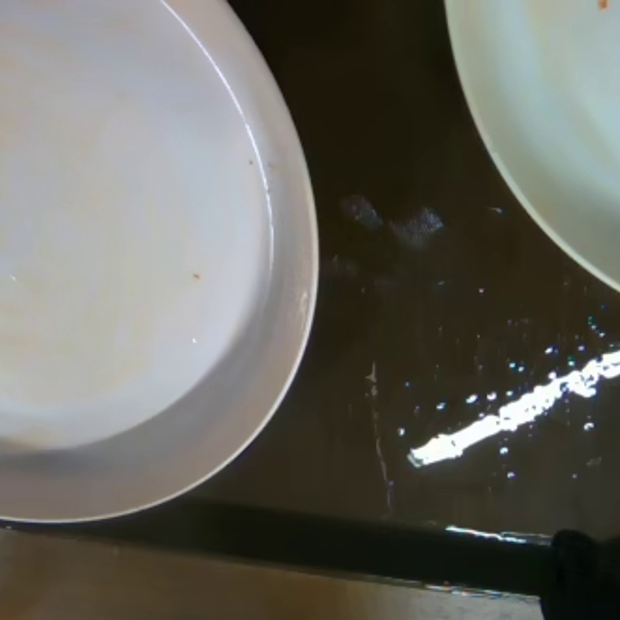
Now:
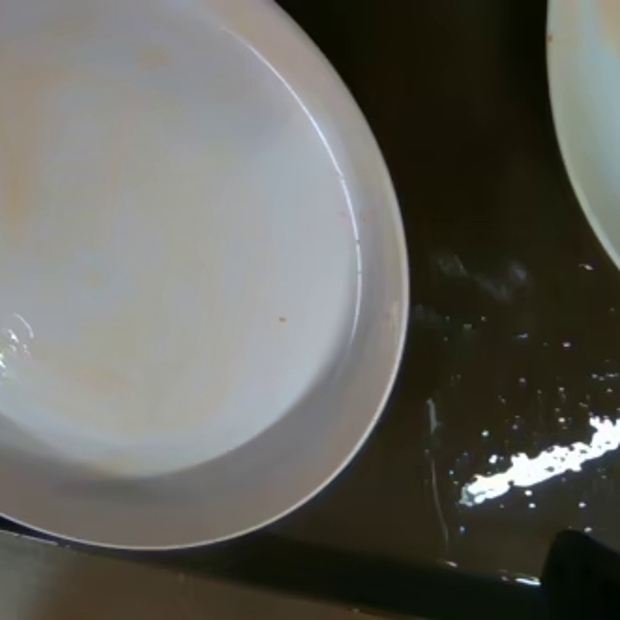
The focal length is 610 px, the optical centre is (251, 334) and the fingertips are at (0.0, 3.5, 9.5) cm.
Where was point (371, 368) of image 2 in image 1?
[287, 321]
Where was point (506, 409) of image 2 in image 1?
[427, 359]
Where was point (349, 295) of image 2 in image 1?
[262, 247]
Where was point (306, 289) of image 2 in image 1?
[218, 243]
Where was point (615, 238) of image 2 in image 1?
[517, 175]
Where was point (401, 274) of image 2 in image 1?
[310, 221]
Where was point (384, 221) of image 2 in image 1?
[291, 167]
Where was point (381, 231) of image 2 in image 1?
[289, 178]
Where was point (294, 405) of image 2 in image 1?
[216, 364]
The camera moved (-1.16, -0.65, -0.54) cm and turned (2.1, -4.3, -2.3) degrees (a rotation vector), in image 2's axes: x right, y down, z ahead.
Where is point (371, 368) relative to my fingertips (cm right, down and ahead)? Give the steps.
Match in image 1: (287, 321)
Lens distortion: small
With the camera's turn undone = (287, 321) rotated by (-2.1, 4.3, 2.3) degrees = (333, 346)
Shift in x = 333 − 371 = -38 px
Pixels from centre = 333 − 251 = 82 px
Depth = (focal length × move right − pixels from centre × move ahead) ÷ shift = (610 × (-1.16) − 82 × (-0.54)) ÷ (-38) = (-707.6 − (-44.28)) ÷ (-38) = -663.32 ÷ (-38) = 17.5 cm
Right of the camera = (x − centre x) × depth ÷ focal length = (371 − 251) × 17.5 ÷ 610 = 3.4 cm
Down from the camera = (y − centre y) × depth ÷ focal length = (368 − 334) × 17.5 ÷ 610 = 1.0 cm
Offset = (right, down, depth) − fingertips = (3.4, 1.0, 17.5) − (0.0, 3.5, 9.5) = (3.4, -2.5, 8.0) cm
Is that point where the fingertips would close? no
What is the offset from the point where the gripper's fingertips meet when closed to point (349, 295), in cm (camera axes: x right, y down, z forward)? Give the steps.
Match in image 1: (262, 247)
Lens distortion: small
With the camera's turn undone = (262, 247) rotated by (-2.1, 4.3, 2.3) degrees = (311, 271)
Shift in x = 311 − 349 = -38 px
Pixels from centre = 311 − 251 = 60 px
Depth = (focal length × move right − pixels from centre × move ahead) ÷ shift = (610 × (-1.16) − 60 × (-0.54)) ÷ (-38) = (-707.6 − (-32.4)) ÷ (-38) = -675.2 ÷ (-38) = 17.8 cm
Right of the camera = (x − centre x) × depth ÷ focal length = (349 − 251) × 17.8 ÷ 610 = 2.9 cm
Down from the camera = (y − centre y) × depth ÷ focal length = (295 − 334) × 17.8 ÷ 610 = -1.1 cm
Offset = (right, down, depth) − fingertips = (2.9, -1.1, 17.8) − (0.0, 3.5, 9.5) = (2.9, -4.6, 8.3) cm
Is that point where the fingertips would close? no
